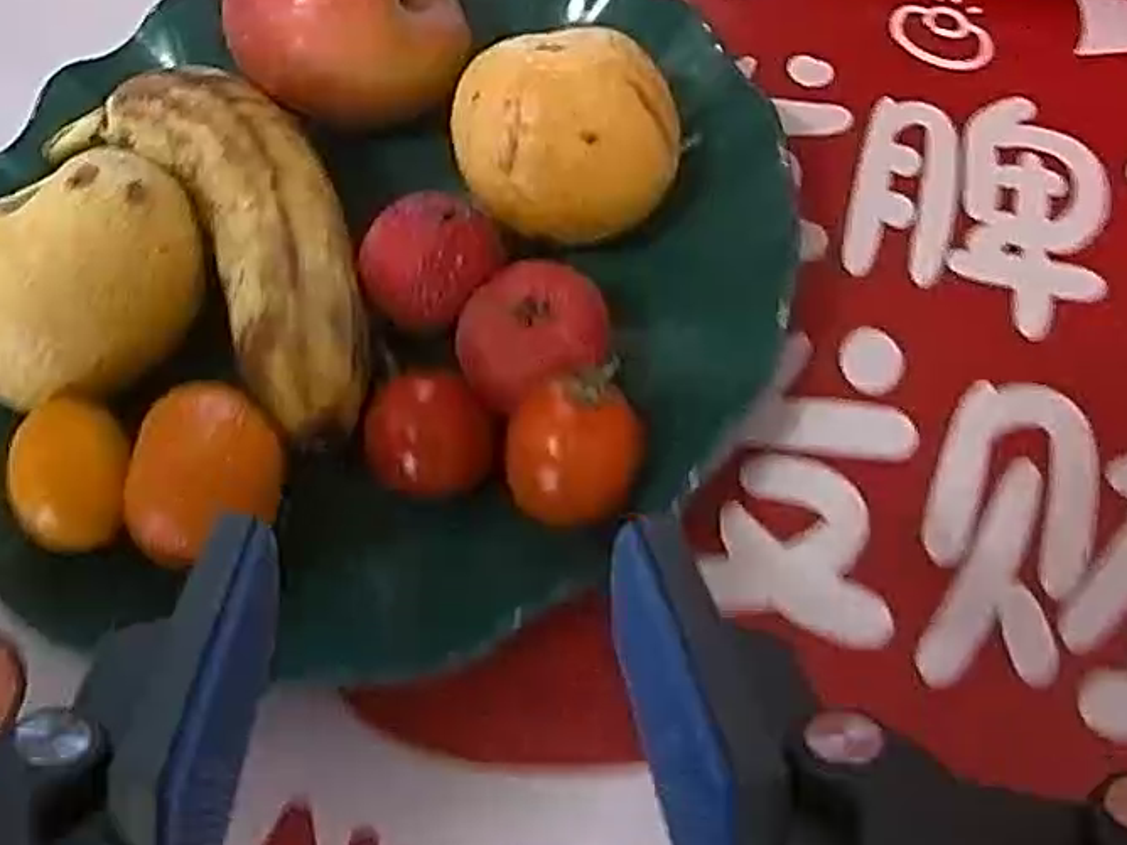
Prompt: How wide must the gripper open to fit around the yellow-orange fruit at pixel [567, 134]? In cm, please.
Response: 5.3 cm or so.

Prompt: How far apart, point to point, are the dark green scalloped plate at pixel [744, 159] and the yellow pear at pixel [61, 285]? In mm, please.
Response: My estimate is 166 mm.

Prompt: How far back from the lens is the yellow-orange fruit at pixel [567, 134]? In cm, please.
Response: 22.7 cm or so.

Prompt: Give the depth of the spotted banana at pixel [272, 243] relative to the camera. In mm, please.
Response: The camera is 238 mm from the spotted banana at pixel [272, 243].

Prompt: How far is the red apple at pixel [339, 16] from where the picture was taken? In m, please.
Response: The depth is 0.263 m.

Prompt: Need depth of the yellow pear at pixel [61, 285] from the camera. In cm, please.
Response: That's 22.5 cm.

